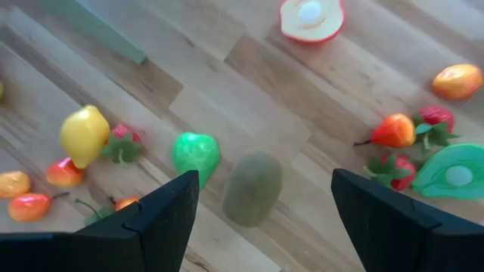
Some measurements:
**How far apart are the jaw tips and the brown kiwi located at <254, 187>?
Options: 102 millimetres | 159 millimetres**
102 millimetres

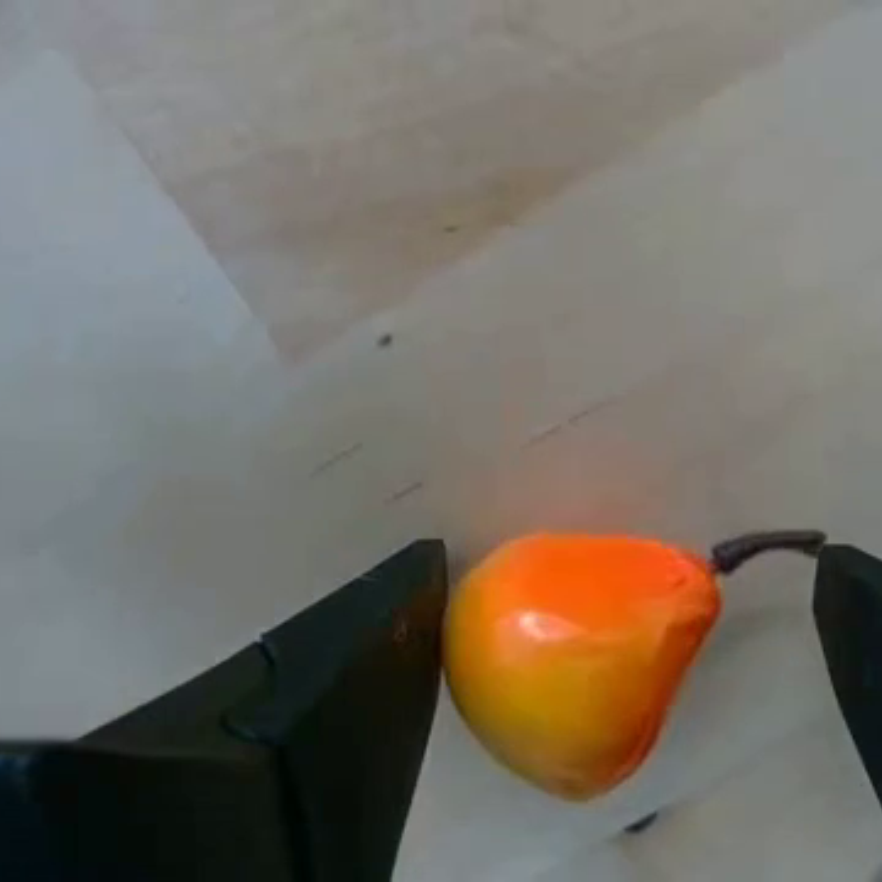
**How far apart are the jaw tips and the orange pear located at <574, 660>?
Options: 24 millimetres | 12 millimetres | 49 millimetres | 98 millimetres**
24 millimetres

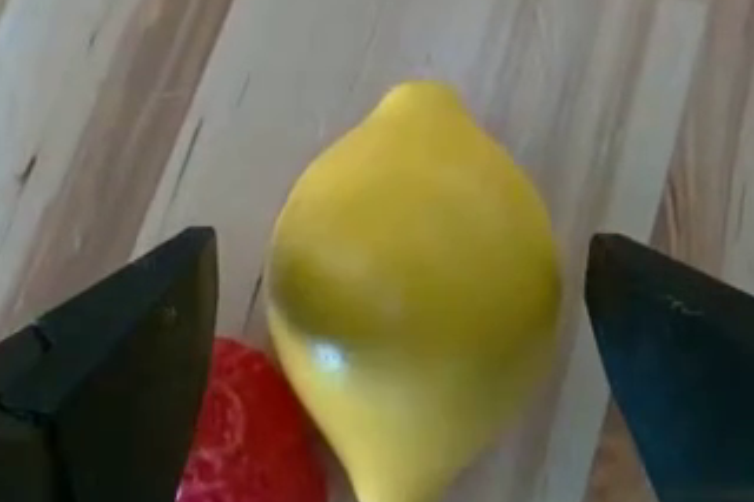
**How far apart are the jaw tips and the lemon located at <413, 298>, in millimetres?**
14 millimetres

